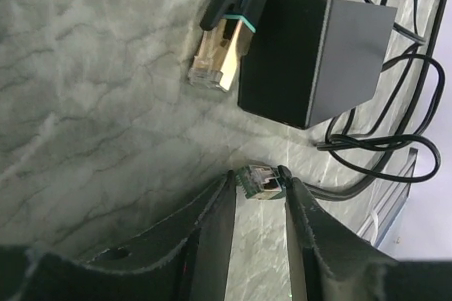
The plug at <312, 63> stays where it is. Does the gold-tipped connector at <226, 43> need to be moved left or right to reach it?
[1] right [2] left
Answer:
[1] right
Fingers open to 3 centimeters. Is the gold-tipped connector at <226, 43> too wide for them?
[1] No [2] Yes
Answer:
[1] No
